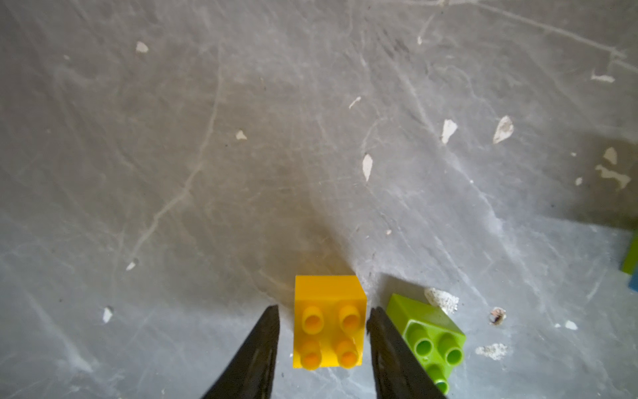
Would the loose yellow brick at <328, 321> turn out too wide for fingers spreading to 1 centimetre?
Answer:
Yes.
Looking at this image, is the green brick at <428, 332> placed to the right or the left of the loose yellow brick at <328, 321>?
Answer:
Right.
